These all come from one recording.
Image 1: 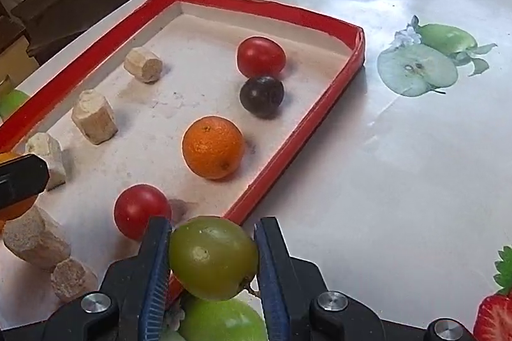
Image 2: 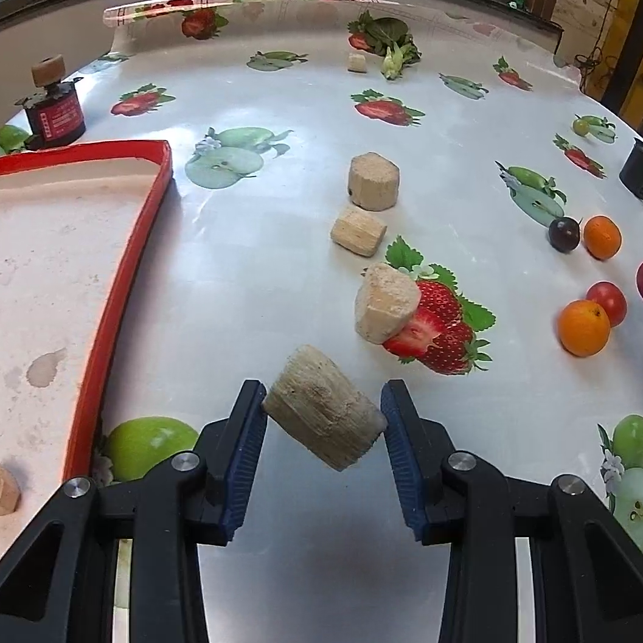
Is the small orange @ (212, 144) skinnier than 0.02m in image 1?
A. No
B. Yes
A.
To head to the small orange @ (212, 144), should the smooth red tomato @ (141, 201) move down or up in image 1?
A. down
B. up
B.
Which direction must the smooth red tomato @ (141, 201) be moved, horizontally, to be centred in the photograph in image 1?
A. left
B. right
B.
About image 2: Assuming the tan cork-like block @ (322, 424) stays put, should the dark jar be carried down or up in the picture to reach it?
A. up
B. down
B.
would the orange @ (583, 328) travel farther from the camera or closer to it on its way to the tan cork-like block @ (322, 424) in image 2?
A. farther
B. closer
B.
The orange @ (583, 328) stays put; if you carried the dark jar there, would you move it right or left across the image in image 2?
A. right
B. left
A.
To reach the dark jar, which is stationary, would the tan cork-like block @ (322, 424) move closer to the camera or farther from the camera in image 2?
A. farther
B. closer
A.
